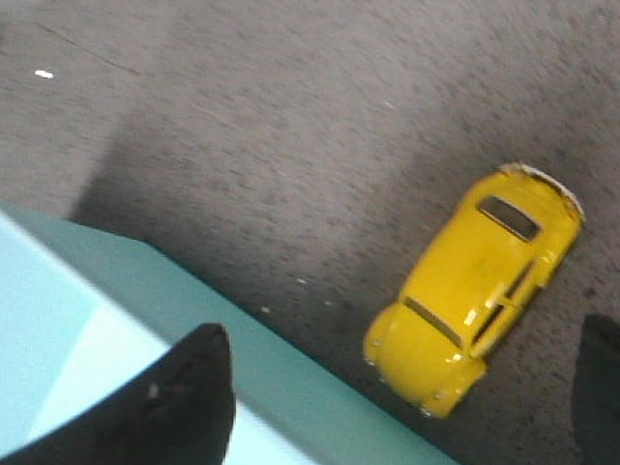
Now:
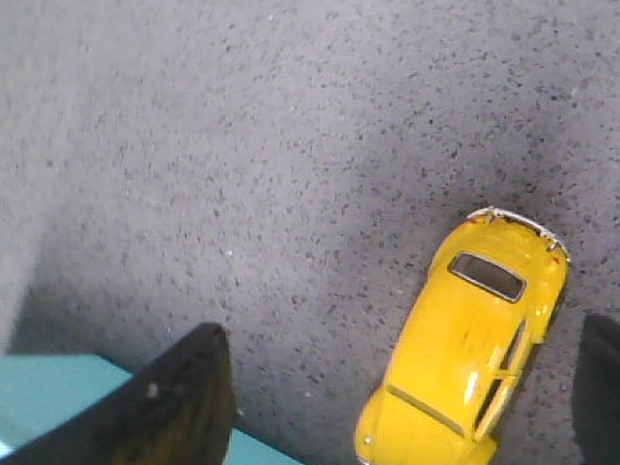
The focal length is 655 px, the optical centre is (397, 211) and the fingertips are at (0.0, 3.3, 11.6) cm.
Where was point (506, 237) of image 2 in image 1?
[530, 190]
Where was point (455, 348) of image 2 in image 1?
[467, 275]
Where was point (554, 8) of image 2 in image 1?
[611, 2]
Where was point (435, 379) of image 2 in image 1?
[445, 298]
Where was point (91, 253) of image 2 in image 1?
[157, 155]
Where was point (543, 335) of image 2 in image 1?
[546, 280]
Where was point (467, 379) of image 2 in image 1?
[472, 304]
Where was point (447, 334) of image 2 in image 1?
[462, 263]
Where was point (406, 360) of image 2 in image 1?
[421, 282]
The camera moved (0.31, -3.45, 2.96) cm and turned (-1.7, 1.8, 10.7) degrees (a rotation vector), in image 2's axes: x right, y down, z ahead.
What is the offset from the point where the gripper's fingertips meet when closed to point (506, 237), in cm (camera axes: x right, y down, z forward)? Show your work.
In image 1: (530, 190)
Lens distortion: small
With the camera's turn undone = (530, 190) rotated by (1.7, -1.8, -10.7) degrees = (501, 148)
Shift in y = 148 - 237 = -89 px
Pixels from centre = 148 - 211 = -63 px
Depth = (focal length * move down - pixels from centre * move ahead) / shift = (655 * (-3.45) - (-63) * 2.96) / (-89) = (-2259.75 - (-186.48)) / (-89) = -2073.27 / (-89) = 23.3 cm
Right of the camera = (x - centre x) * depth / focal length = (506 - 397) * 23.3 / 655 = 3.9 cm
Down from the camera = (y - centre y) * depth / focal length = (237 - 211) * 23.3 / 655 = 0.9 cm
From the fingertips = (right, down, depth) - fingertips = (3.9, 0.9, 23.3) - (0.0, 3.3, 11.6) = (3.9, -2.4, 11.7) cm
Would the fingertips close on that exact spot? no
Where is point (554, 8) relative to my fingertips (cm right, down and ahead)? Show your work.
In image 1: (611, 2)
Lens distortion: small
With the camera's turn undone = (611, 2) rotated by (1.7, -1.8, -10.7) degrees = (547, -52)
Shift in y = -52 - 8 = -60 px
Pixels from centre = -52 - 211 = -263 px
Depth = (focal length * move down - pixels from centre * move ahead) / shift = (655 * (-3.45) - (-263) * 2.96) / (-60) = (-2259.75 - (-778.48)) / (-60) = -1481.27 / (-60) = 24.7 cm
Right of the camera = (x - centre x) * depth / focal length = (554 - 397) * 24.7 / 655 = 5.9 cm
Down from the camera = (y - centre y) * depth / focal length = (8 - 211) * 24.7 / 655 = -7.7 cm
From the fingertips = (right, down, depth) - fingertips = (5.9, -7.7, 24.7) - (0.0, 3.3, 11.6) = (5.9, -11.0, 13.1) cm
Would the fingertips close on that exact spot? no
